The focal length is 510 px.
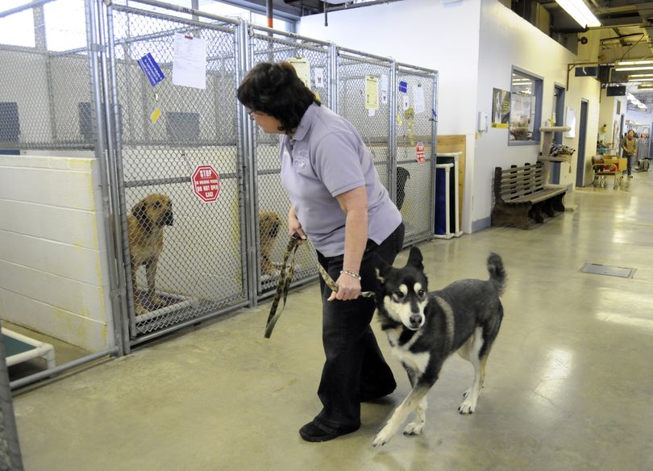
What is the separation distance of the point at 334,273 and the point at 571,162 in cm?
1238

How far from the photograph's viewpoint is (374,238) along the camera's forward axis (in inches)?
82.4

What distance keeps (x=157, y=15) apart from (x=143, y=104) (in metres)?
1.12

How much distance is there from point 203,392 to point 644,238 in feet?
21.0

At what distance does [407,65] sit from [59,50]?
350cm

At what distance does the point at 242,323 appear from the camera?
369 cm

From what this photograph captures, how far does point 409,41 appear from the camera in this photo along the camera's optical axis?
293 inches

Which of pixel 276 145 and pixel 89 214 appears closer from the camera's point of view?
pixel 89 214

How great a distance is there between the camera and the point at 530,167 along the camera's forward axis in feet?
28.3

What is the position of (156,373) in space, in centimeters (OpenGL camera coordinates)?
(-98, -79, -292)

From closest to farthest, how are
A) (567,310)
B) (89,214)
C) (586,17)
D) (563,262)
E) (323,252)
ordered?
(323,252), (89,214), (567,310), (563,262), (586,17)

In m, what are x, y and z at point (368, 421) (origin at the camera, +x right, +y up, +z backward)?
(0.20, -0.89, -2.42)

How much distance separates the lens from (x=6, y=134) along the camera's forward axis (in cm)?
387

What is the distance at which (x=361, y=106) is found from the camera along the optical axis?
5.25 meters

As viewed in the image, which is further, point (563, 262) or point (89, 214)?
point (563, 262)

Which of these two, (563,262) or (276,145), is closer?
(276,145)

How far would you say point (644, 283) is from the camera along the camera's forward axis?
15.4 ft

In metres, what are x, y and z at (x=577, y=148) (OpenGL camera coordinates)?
(6.68, 2.30, -13.45)

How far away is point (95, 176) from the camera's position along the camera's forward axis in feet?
9.46

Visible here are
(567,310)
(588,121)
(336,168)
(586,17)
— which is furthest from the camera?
(588,121)

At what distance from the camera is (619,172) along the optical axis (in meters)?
15.0

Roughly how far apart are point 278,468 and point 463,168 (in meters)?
5.84

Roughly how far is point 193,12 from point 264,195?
1.54m
